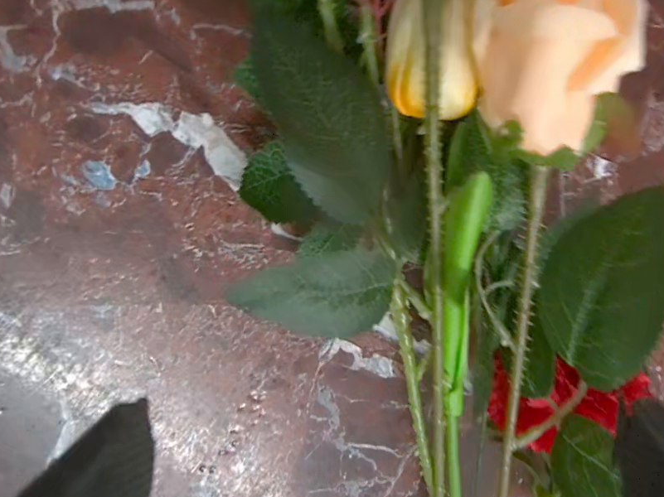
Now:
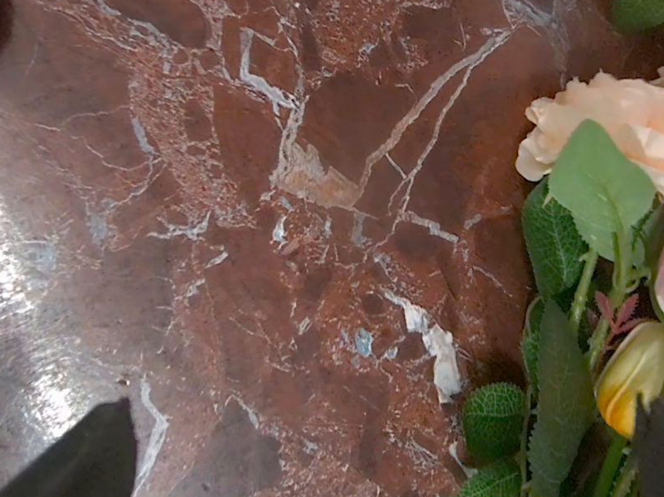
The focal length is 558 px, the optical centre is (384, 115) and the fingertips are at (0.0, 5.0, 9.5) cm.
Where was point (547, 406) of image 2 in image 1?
[299, 129]
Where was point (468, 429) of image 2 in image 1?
[266, 200]
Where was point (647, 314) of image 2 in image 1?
out of view
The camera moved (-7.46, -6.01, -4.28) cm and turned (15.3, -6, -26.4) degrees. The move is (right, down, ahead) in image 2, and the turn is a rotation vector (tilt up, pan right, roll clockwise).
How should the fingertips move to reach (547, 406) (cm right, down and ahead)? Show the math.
Match in image 1: (299, 129)
Lens distortion: small
Without the rotation = (299, 129) rotated by (-15.3, 6, 26.4) degrees = (323, 249)
Shift in x = 323 − 547 = -224 px
Pixels from centre = 323 − 384 = -61 px
Depth = (focal length × move right − pixels from centre × move ahead) ÷ shift = (558 × (-7.46) − (-61) × (-4.28)) ÷ (-224) = (-4162.68 − 261.08) ÷ (-224) = -4423.76 ÷ (-224) = 19.7 cm
Right of the camera ≈ 5.7 cm
Down from the camera ≈ 9.7 cm
From the fingertips = (right, down, depth) − fingertips = (5.7, 9.7, 19.7) − (0.0, 5.0, 9.5) = (5.7, 4.7, 10.2) cm
Would the fingertips close on that exact spot? no
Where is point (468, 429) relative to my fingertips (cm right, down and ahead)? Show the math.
Match in image 1: (266, 200)
Lens distortion: small
Without the rotation = (266, 200) rotated by (-15.3, 6, 26.4) degrees = (257, 301)
Shift in x = 257 − 468 = -211 px
Pixels from centre = 257 − 384 = -127 px
Depth = (focal length × move right − pixels from centre × move ahead) ÷ shift = (558 × (-7.46) − (-127) × (-4.28)) ÷ (-211) = (-4162.68 − 543.56) ÷ (-211) = -4706.24 ÷ (-211) = 22.3 cm
Right of the camera ≈ 3.4 cm
Down from the camera ≈ 11.8 cm
From the fingertips = (right, down, depth) − fingertips = (3.4, 11.8, 22.3) − (0.0, 5.0, 9.5) = (3.4, 6.8, 12.8) cm
Would the fingertips close on that exact spot? no
